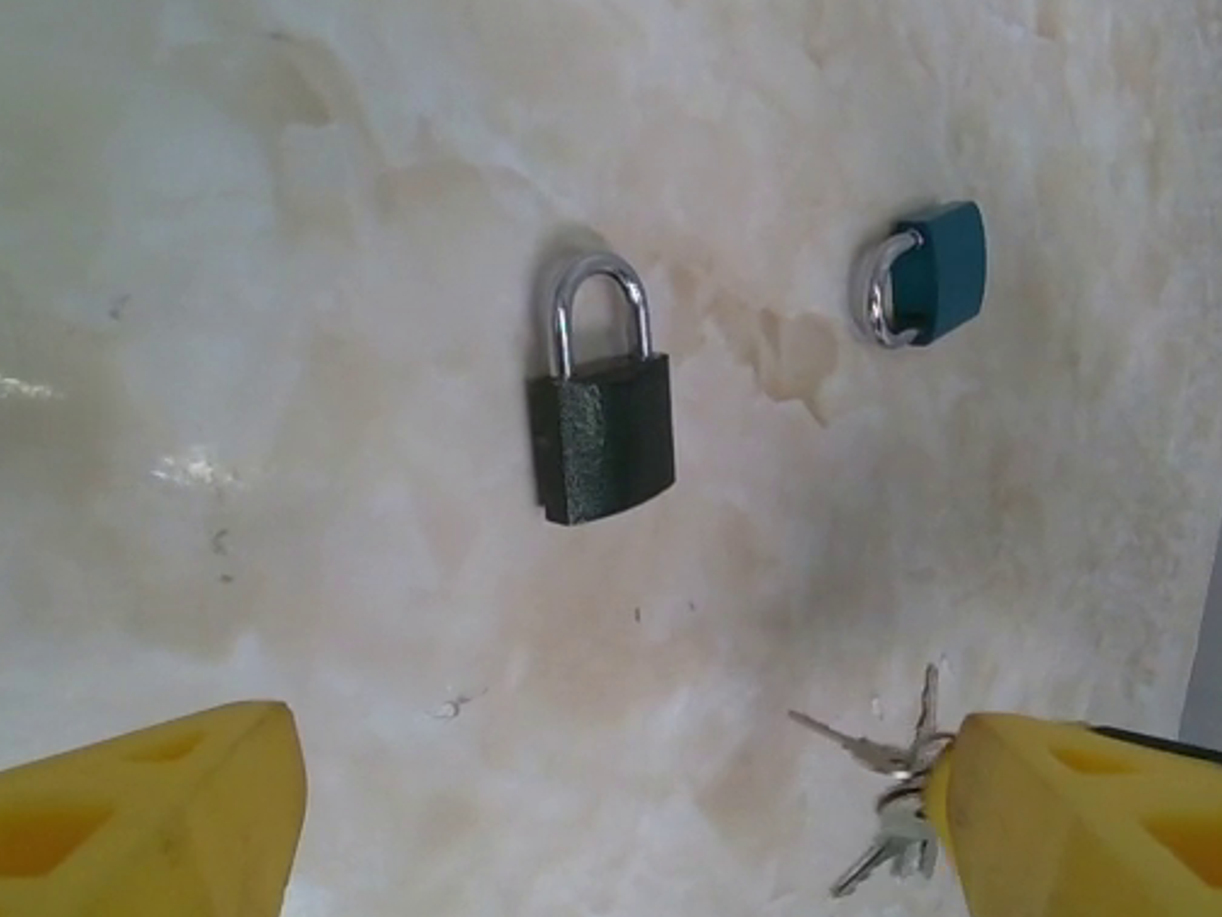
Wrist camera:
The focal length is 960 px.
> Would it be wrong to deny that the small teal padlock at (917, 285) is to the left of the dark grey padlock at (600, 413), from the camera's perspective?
no
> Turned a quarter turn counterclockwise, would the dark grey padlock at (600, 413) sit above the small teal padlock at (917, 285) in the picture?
no
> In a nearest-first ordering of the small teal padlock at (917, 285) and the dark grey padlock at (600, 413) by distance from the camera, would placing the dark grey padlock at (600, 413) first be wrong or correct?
correct
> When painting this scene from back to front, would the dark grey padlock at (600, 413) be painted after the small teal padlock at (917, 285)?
yes
